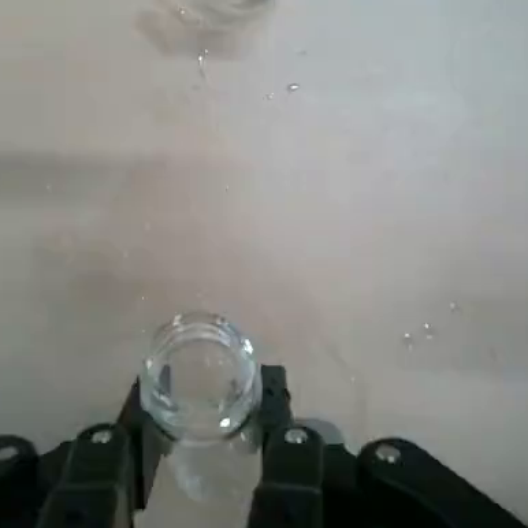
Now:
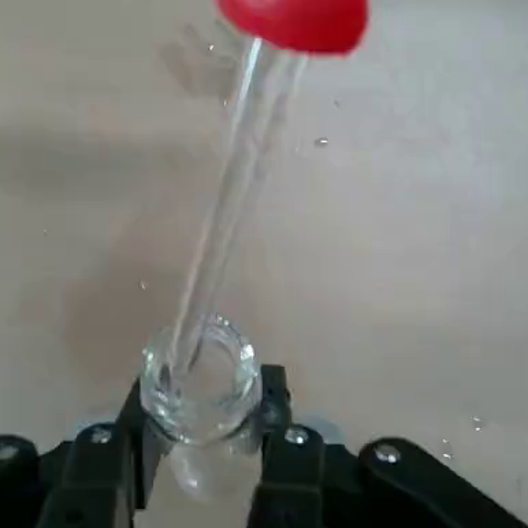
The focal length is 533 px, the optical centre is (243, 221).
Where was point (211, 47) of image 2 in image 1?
[182, 11]
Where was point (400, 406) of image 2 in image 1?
[385, 308]
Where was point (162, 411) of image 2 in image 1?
moved
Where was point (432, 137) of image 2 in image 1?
[391, 78]
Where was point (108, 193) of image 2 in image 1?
[102, 149]
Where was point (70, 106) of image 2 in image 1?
[55, 73]
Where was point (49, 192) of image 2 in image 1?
[46, 152]
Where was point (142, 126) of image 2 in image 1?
[126, 87]
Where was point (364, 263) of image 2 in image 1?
[342, 190]
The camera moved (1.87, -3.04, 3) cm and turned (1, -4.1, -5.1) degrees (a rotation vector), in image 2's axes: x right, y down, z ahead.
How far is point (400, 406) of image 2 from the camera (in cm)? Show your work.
In image 1: (385, 308)
Lens distortion: small
Corrected for the turn = (385, 308) rotated by (-1, 4.1, 5.1) degrees = (418, 334)
Disparity in y = 334 - 406 = -72 px
Pixels from centre = 334 - 221 = 113 px
Depth = (focal length · move down - pixels from centre · move ahead) / disparity = (533 · (-3.04) - 113 · 3) / (-72) = (-1620.32 - 339) / (-72) = -1959.32 / (-72) = 27.2 cm
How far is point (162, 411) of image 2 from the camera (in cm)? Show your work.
In image 1: it moved, so can't triangulate
Depth ≈ 12.4 cm
